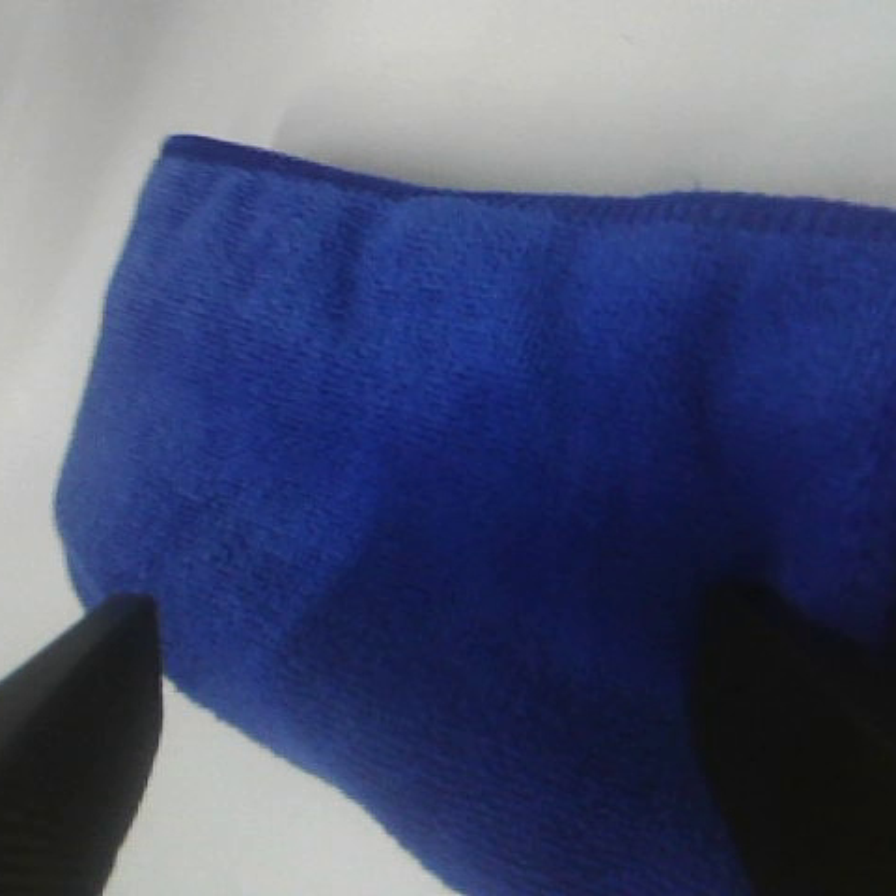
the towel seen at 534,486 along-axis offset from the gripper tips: 1.7 centimetres
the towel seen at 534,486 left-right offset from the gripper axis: right by 1.6 centimetres
